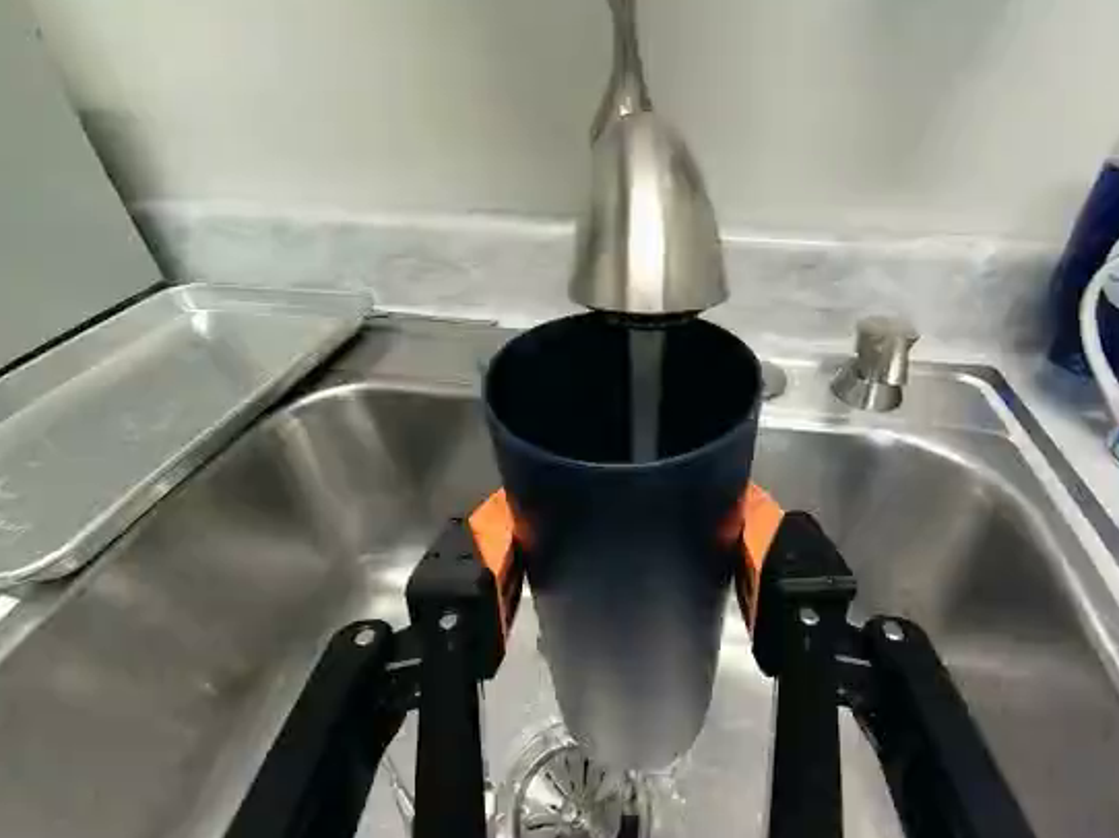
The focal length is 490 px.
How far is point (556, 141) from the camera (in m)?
0.415
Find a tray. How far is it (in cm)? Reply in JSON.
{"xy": [71, 446], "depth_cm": 33.6}
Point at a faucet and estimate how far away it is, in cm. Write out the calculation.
Position in the image: (874, 376)
Opposite edges: (861, 409), (887, 316)
Size in pixels = √((887 − 861)² + (409 − 316)²) = 97 px
Real size ≈ 7.2 cm
Depth = focal length × real size ÷ size in pixels = 490 × 7.2 ÷ 97 = 36.4 cm
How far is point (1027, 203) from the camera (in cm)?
38.8
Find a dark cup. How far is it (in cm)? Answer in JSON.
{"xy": [630, 541], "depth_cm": 12.5}
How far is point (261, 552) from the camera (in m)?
0.372
